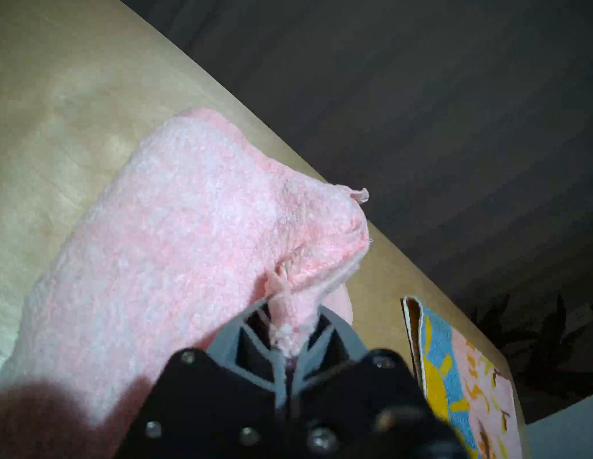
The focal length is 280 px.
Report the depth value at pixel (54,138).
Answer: Along the camera's viewing axis, pixel (54,138) is 135 mm out.
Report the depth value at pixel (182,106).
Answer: Along the camera's viewing axis, pixel (182,106) is 240 mm out.
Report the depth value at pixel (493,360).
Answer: Along the camera's viewing axis, pixel (493,360) is 540 mm out.
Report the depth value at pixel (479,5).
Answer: Along the camera's viewing axis, pixel (479,5) is 605 mm out.
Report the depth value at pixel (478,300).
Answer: Along the camera's viewing axis, pixel (478,300) is 1216 mm out.
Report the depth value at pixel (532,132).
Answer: Along the camera's viewing axis, pixel (532,132) is 773 mm out.
